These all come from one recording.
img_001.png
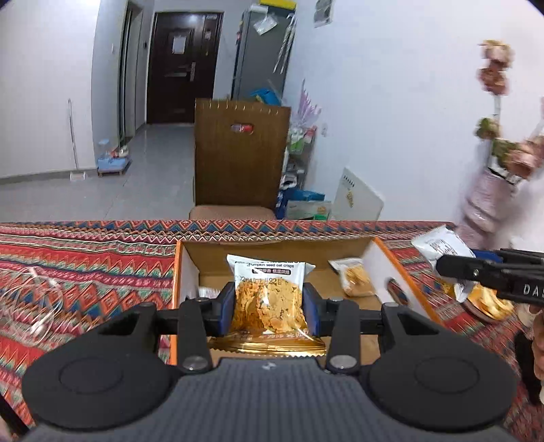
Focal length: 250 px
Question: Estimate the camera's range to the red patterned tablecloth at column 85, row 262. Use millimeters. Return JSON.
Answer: {"value_mm": 347}

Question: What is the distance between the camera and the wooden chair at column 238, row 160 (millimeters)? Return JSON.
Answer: {"value_mm": 1012}

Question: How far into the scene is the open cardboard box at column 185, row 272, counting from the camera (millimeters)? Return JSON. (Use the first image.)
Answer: {"value_mm": 316}

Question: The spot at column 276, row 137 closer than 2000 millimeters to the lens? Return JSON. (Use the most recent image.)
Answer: {"value": true}

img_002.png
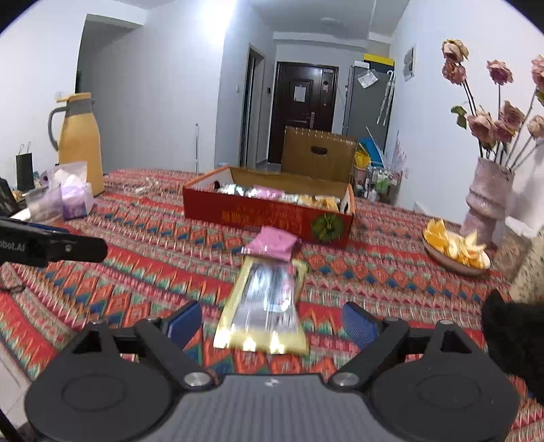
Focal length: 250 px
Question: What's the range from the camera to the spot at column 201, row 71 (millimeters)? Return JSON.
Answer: {"value_mm": 2362}

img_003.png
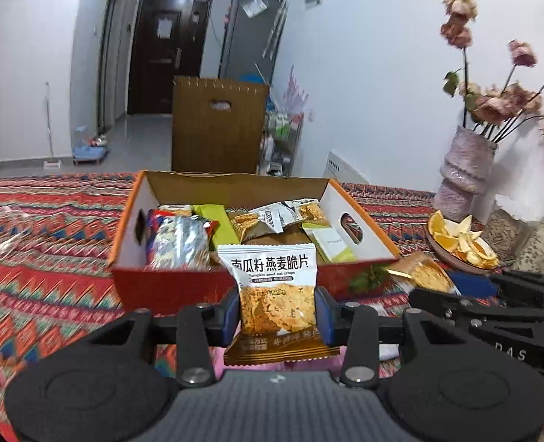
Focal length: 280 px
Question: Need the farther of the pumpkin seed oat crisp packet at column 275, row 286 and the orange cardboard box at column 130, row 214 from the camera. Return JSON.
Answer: {"value": "orange cardboard box"}

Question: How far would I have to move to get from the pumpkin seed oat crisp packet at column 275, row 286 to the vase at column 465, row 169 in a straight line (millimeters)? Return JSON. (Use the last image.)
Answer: {"value_mm": 642}

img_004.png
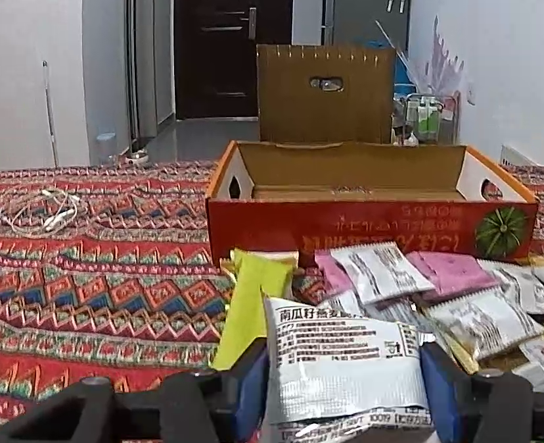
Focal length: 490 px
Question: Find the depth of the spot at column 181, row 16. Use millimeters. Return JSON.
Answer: {"value_mm": 4520}

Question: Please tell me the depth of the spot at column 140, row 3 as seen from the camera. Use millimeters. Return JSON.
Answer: {"value_mm": 3773}

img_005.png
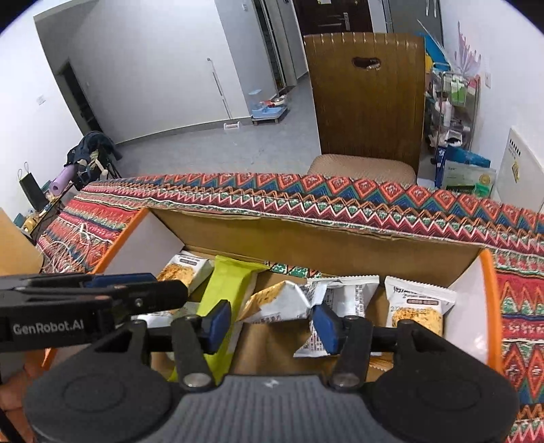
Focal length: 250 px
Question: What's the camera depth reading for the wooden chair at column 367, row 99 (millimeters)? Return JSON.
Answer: {"value_mm": 669}

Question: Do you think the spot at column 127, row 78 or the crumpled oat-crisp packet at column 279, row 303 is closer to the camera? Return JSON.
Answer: {"value": "crumpled oat-crisp packet at column 279, row 303"}

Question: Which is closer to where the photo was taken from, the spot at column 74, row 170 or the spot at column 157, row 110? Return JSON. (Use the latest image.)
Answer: {"value": "spot at column 74, row 170"}

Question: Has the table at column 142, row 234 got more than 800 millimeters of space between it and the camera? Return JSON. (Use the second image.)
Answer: {"value": false}

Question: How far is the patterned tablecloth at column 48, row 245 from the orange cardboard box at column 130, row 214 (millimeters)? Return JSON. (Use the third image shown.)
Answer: {"value_mm": 159}

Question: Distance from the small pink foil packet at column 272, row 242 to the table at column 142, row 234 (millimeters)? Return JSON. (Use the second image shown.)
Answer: {"value_mm": 242}

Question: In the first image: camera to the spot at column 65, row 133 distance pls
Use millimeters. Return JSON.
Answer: {"value_mm": 1770}

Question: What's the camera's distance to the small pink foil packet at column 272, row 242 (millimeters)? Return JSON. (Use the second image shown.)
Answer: {"value_mm": 399}

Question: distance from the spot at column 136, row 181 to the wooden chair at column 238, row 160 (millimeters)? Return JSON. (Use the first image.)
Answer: {"value_mm": 1611}

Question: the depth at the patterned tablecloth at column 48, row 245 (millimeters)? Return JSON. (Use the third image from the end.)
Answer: {"value_mm": 308}

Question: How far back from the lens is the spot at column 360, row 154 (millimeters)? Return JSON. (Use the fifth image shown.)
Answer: {"value_mm": 820}

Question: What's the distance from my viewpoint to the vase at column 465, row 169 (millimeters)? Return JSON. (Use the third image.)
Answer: {"value_mm": 559}

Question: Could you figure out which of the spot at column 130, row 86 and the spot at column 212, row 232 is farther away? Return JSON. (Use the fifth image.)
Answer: {"value": "spot at column 130, row 86"}

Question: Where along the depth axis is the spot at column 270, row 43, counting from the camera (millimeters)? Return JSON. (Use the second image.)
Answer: {"value_mm": 3413}

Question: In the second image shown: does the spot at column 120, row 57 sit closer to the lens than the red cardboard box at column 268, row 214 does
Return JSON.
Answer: {"value": false}

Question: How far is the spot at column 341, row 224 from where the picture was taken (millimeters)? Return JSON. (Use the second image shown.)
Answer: {"value_mm": 417}

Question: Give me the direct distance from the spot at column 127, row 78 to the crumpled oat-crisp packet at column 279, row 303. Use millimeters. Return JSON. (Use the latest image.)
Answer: {"value_mm": 3561}

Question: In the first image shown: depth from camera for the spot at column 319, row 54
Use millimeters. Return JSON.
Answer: {"value_mm": 1669}

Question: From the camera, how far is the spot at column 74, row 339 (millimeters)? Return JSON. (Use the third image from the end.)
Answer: {"value_mm": 212}

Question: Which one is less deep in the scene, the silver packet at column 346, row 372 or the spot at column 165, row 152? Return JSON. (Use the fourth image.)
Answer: {"value": "silver packet at column 346, row 372"}

